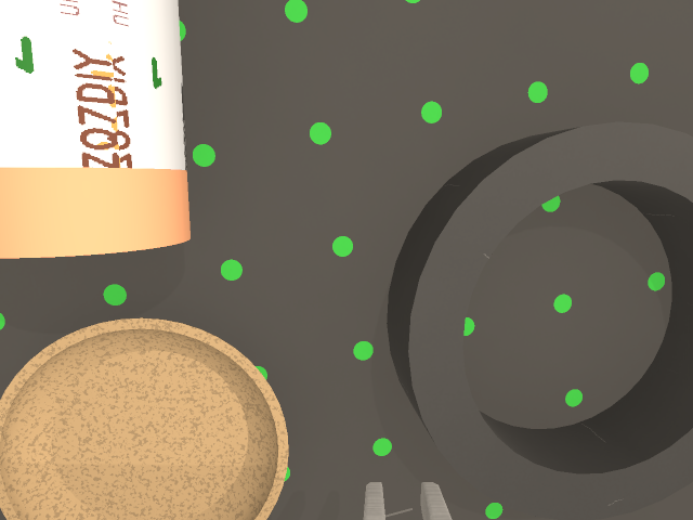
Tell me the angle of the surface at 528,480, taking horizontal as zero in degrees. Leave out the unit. 0
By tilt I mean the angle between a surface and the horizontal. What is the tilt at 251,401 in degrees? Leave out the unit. 36
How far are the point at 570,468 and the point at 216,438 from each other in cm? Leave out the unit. 10
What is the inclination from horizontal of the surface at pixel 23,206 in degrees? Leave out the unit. 1
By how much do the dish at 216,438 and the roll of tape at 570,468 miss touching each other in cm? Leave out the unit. 3
